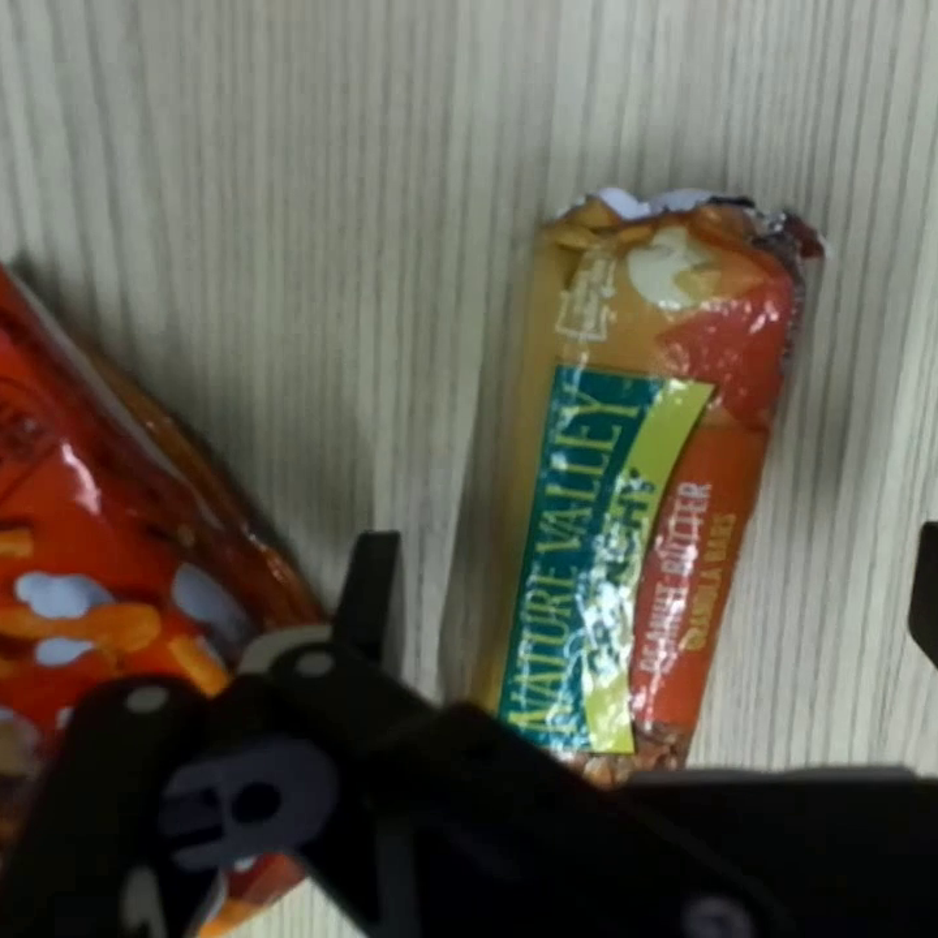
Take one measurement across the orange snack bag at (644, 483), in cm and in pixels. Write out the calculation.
True span ≈ 4.1 cm
Endpoints: (509, 448), (751, 511)
Span in pixels = √((751 - 509)² + (511 - 448)²) = 250 px
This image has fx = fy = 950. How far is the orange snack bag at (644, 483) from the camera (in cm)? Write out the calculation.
Distance = focal length · true span / span in pixels = 950 · 4.1 / 250 = 15.6 cm
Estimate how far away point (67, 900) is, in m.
0.081
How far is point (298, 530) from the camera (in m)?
0.175
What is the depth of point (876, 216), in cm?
17.0
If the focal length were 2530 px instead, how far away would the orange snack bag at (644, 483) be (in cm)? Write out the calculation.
Distance = focal length · true span / span in pixels = 2530 · 4.1 / 250 = 41.5 cm
